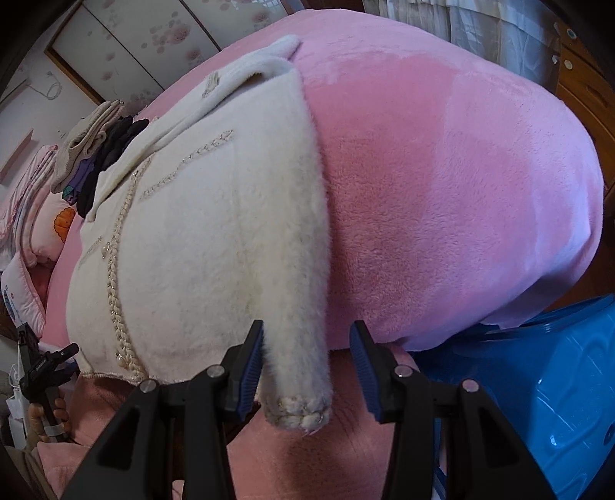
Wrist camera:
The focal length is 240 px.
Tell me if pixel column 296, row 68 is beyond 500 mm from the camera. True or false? false
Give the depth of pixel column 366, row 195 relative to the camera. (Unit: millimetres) 123 mm
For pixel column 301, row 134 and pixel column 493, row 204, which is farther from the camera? pixel column 301, row 134
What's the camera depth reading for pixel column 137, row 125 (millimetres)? 514 mm
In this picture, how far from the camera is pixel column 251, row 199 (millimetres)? 143 mm
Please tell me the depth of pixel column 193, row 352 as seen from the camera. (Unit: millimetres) 151 mm
